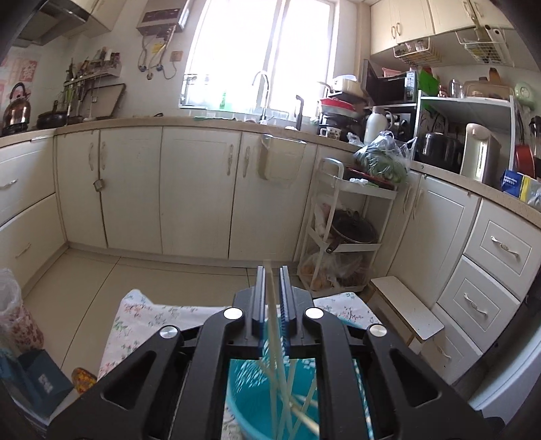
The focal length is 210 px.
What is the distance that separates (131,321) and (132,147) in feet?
2.762

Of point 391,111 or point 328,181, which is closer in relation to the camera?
point 328,181

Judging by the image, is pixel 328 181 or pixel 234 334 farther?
pixel 328 181

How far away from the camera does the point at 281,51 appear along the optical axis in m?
1.239

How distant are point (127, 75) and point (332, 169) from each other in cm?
156.9

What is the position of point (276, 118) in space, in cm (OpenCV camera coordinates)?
(5.6, -73.0, 139.2)

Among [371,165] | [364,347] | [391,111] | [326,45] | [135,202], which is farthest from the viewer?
[326,45]

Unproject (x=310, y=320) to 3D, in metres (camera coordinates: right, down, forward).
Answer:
(0.016, 0.039, 0.074)

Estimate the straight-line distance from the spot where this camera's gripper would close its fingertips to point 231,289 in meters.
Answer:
0.955

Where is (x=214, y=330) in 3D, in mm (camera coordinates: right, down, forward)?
(-20, 40, 66)

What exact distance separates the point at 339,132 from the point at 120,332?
1312 millimetres

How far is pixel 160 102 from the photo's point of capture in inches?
45.45

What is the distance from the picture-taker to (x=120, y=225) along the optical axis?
0.911 meters

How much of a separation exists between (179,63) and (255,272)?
59.67 inches

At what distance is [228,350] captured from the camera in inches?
2.53

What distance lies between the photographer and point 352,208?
108.4 centimetres

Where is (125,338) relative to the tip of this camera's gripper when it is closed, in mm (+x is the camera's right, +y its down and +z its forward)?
(-220, 149, 95)

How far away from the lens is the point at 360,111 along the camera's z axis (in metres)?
1.197

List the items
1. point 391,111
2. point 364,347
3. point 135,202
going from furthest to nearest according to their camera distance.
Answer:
point 391,111
point 135,202
point 364,347

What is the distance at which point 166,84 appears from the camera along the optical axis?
1.112 metres

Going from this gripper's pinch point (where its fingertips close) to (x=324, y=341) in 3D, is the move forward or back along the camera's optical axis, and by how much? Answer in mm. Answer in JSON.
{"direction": "back", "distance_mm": 69}

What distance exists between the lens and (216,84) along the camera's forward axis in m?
1.237

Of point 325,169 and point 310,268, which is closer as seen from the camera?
point 325,169

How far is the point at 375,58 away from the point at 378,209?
1315mm

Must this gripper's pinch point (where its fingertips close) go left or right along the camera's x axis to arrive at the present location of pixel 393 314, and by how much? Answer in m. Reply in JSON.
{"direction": "right", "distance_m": 0.482}

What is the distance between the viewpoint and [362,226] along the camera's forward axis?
1.002 metres

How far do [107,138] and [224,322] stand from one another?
3.619ft
